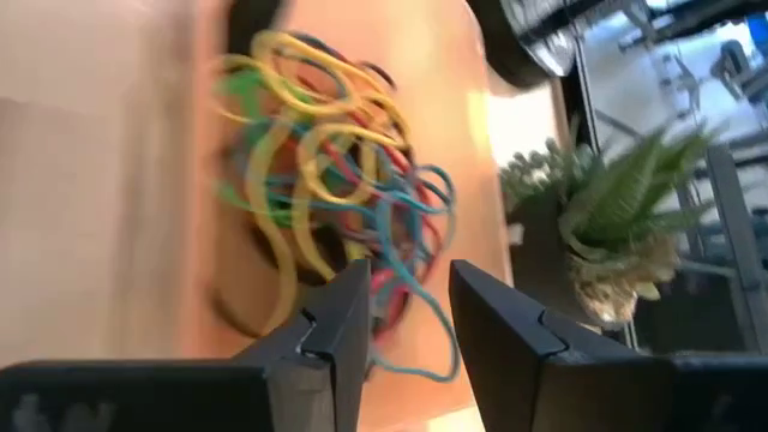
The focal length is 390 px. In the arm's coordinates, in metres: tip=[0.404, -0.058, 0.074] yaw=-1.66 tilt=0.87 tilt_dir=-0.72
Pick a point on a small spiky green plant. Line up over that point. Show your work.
Small spiky green plant: at (617, 232)
Where the gripper would land: (296, 301)
Gap right in the picture ≈ 0.145 m
Gap up in the picture ≈ 0.037 m
Picture right, in the arm's axes = (cos(yaw), sin(yaw)) = (cos(-1.66), sin(-1.66)) = (-0.089, -0.996)
Picture up, in the arm's axes = (-sin(yaw), cos(yaw)) = (0.996, -0.089)
Move = gap right × picture right + gap up × picture up = 0.145 × (-0.089, -0.996) + 0.037 × (0.996, -0.089) = (0.024, -0.148) m
New position = tip + move = (0.404, -0.058) + (0.024, -0.148) = (0.428, -0.206) m
Distance to move = √(0.024² + (-0.148)²) = 0.150 m
Lined up already (within 0.02 m)? 0.150 ≥ 0.02, so no
